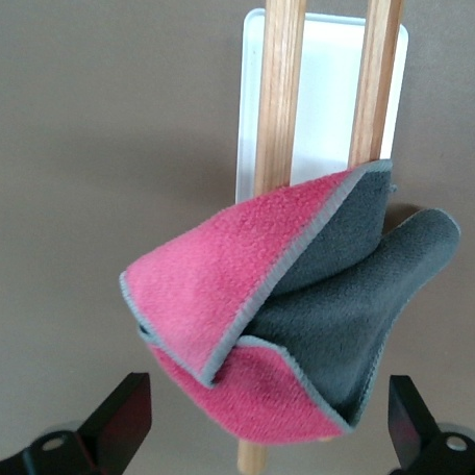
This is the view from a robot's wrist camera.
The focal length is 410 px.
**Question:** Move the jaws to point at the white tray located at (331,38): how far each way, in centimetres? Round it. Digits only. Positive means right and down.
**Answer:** 3, -18

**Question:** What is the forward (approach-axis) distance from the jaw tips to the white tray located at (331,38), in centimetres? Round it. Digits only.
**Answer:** 11

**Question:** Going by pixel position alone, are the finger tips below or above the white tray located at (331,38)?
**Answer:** below

